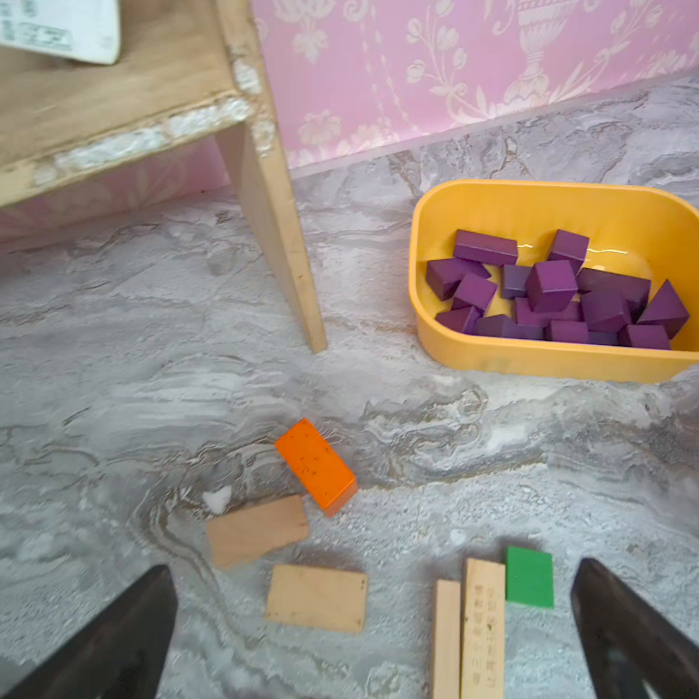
Assuming grippers parked at each side edge of the image and the closer one picks things up, will the right gripper pick up the purple brick located at (490, 249)?
A) yes
B) no
-> A
If the image were mirrored left-to-right, which side would the purple brick located at (490, 249) be on relative to the orange block located at (317, 465), right or left?
A) right
B) left
-> B
